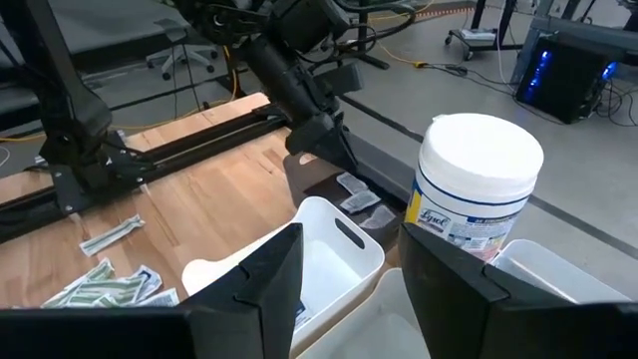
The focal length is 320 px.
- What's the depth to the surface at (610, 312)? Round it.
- Roughly 4 centimeters.
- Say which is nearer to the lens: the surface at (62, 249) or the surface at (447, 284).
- The surface at (447, 284).
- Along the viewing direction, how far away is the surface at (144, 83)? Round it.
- Roughly 283 centimeters.
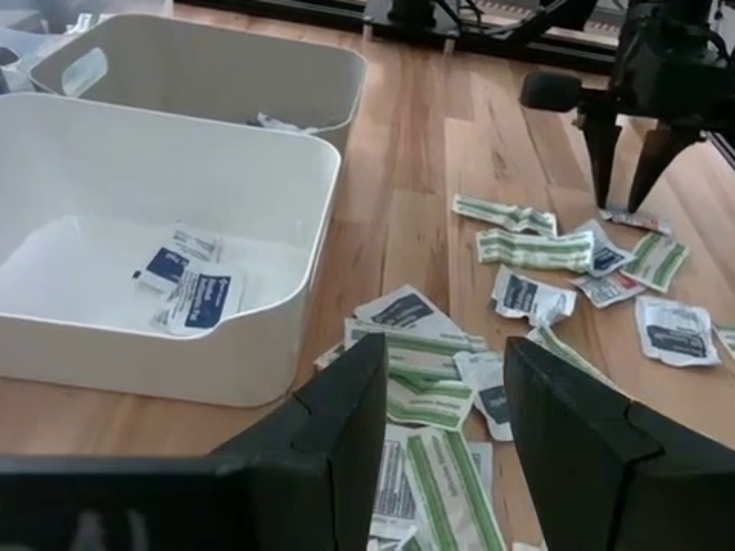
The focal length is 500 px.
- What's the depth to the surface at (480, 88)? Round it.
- Roughly 57 centimeters.
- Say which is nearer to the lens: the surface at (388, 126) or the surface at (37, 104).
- The surface at (37, 104).
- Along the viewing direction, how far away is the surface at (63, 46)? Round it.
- Roughly 34 centimeters.
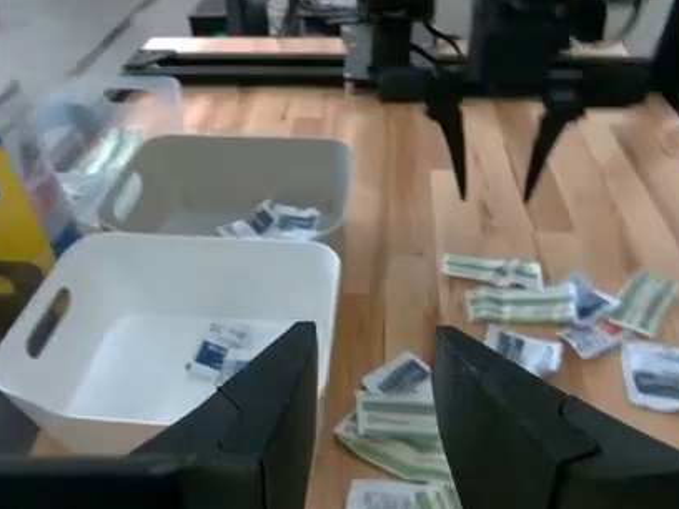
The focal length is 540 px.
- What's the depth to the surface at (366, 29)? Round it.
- Roughly 82 centimeters.
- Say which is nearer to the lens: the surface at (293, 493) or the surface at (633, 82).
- The surface at (293, 493).
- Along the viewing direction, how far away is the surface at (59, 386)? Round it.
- Roughly 36 centimeters.
